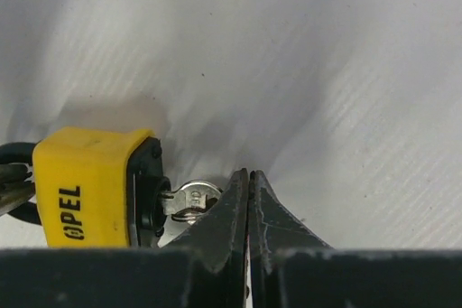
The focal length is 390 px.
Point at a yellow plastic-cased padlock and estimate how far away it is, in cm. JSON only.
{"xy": [97, 168], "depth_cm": 12.1}
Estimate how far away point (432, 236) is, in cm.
15.5
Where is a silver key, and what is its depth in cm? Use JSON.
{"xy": [188, 202], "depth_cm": 14.6}
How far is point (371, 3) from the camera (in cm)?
13.0
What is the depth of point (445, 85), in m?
0.137
